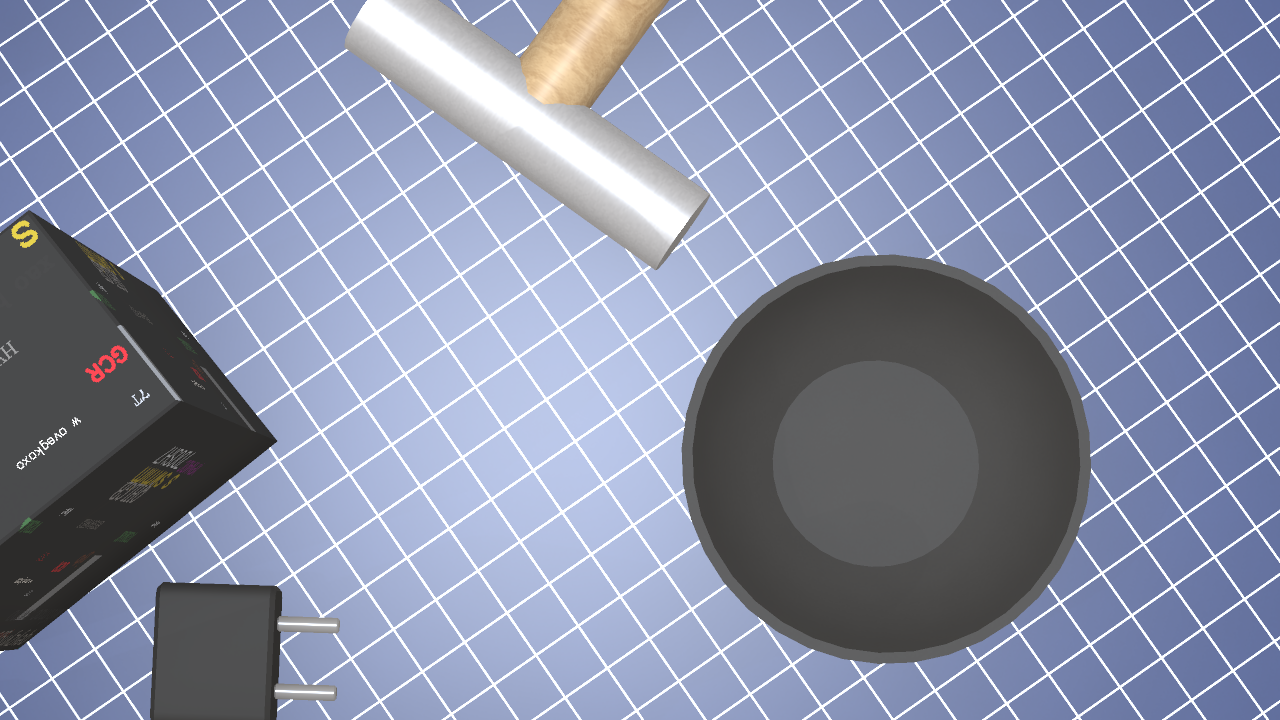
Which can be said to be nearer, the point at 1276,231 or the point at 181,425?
the point at 181,425

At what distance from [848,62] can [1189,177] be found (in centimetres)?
10.5

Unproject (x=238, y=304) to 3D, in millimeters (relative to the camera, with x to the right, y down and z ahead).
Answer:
(-116, -16, 768)

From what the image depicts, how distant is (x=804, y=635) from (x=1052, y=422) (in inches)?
3.64

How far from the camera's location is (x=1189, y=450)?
0.765 m

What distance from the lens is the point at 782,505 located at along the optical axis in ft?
2.492

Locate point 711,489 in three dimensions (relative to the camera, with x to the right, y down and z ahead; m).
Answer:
(0.020, 0.036, 0.740)

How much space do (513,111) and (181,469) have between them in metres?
0.142

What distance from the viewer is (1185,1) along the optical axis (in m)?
0.777

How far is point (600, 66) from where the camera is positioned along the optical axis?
0.752 meters

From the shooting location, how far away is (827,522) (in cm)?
75.9

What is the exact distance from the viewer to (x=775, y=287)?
733 mm

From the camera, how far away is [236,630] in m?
0.742

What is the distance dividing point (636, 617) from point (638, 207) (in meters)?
0.118

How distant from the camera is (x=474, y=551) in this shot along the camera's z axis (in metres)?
0.762

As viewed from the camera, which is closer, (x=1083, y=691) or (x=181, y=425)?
(x=181, y=425)
